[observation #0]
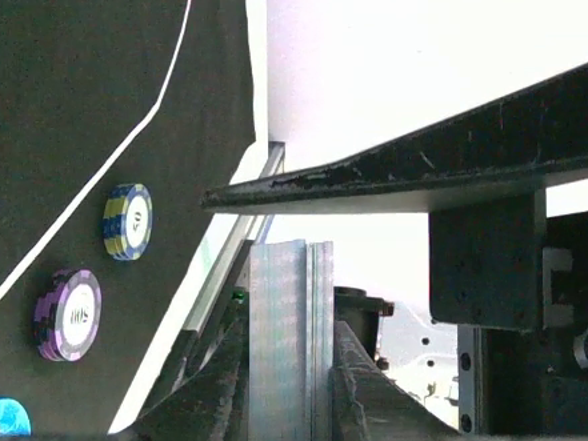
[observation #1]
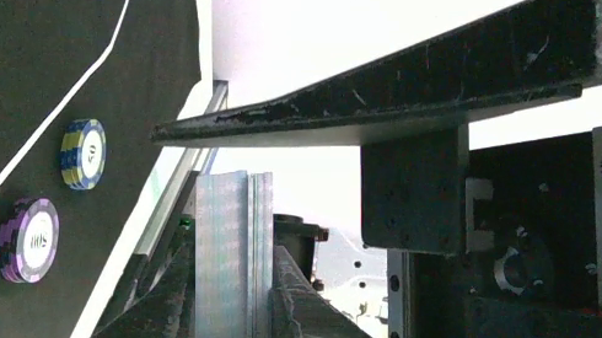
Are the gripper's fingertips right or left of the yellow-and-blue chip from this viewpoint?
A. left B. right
B
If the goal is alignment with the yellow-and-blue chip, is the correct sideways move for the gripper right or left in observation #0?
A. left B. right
A
